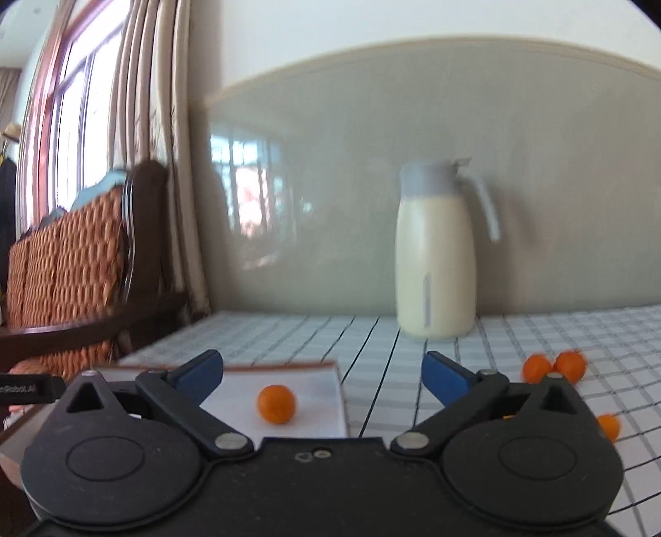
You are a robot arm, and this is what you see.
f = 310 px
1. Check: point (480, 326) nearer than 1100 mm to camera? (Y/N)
Y
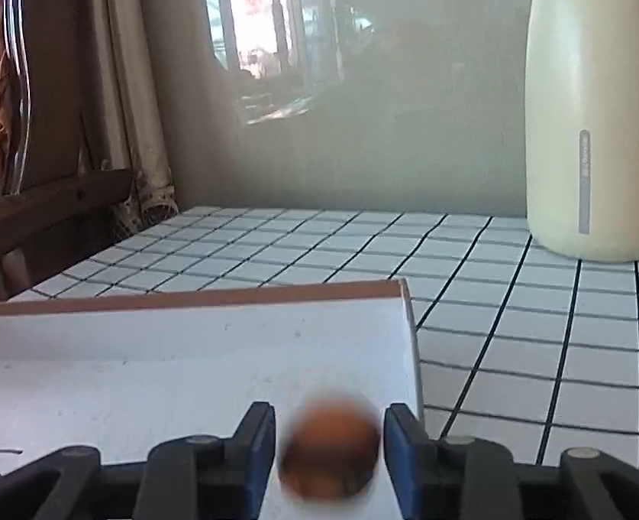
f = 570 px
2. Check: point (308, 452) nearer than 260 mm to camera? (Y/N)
Y
